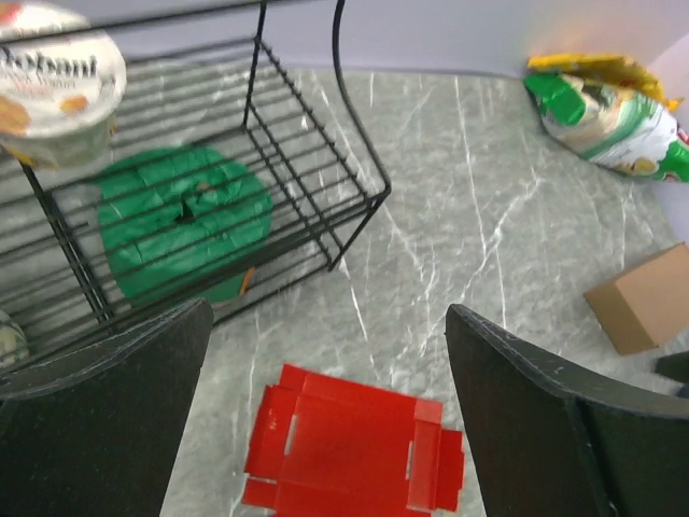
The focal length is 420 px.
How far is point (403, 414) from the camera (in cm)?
43.0
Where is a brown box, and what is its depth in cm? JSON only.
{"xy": [640, 307], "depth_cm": 52.8}
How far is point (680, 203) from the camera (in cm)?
71.8
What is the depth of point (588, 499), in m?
0.066
